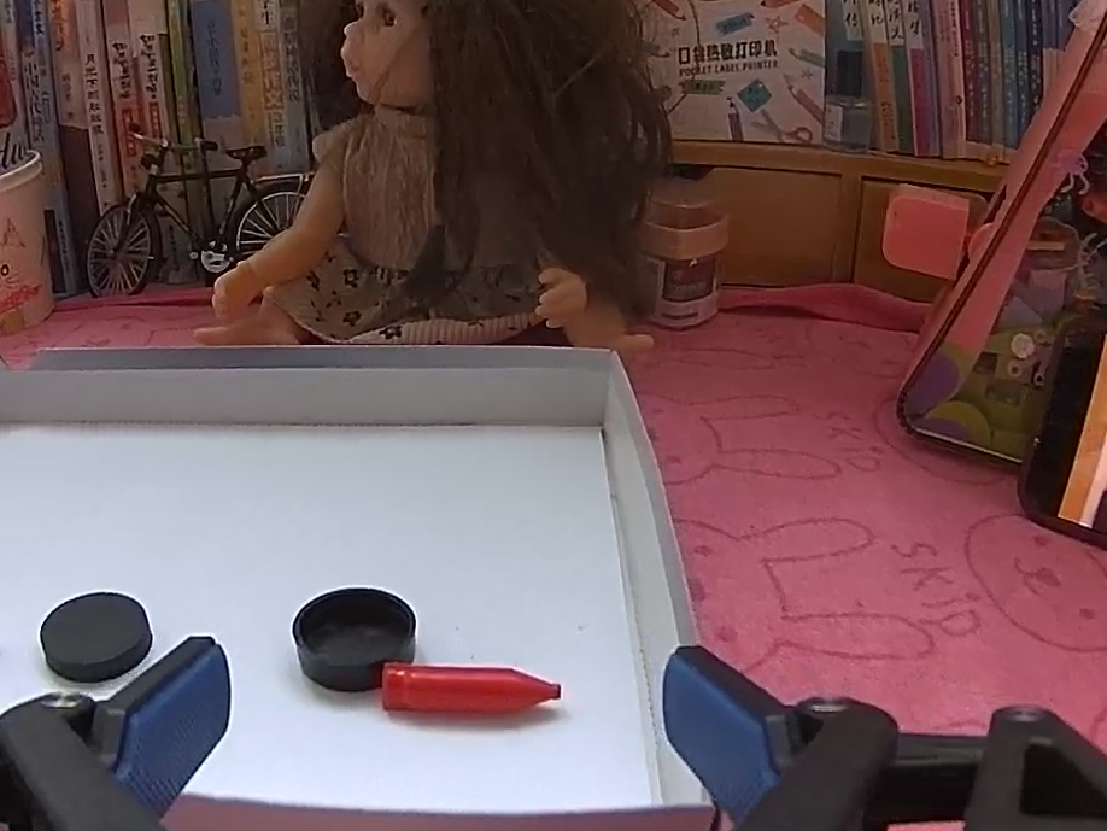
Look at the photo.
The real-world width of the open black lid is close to 1.3 inches.
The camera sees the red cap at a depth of 8.7 inches.
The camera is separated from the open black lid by 9.6 inches.
